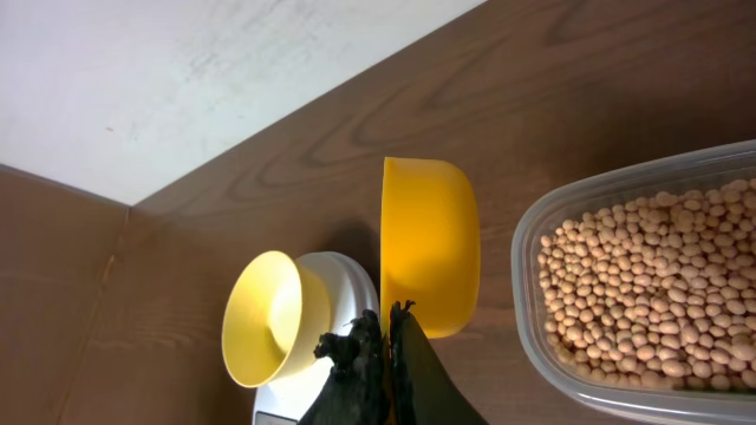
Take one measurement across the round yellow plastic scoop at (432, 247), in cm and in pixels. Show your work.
True size ≈ 3.0 cm
Edges: (380, 247), (478, 247)
Apparent size = 478 - 380 = 98 px
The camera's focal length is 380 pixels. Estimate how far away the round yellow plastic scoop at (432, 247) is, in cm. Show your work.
Depth = focal length × true size / apparent size = 380 × 3.0 / 98 = 11.6 cm
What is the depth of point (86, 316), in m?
0.877
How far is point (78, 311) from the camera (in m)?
0.869
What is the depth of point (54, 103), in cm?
62.7
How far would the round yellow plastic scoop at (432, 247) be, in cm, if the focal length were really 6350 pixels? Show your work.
Depth = focal length × true size / apparent size = 6350 × 3.0 / 98 = 194.4 cm
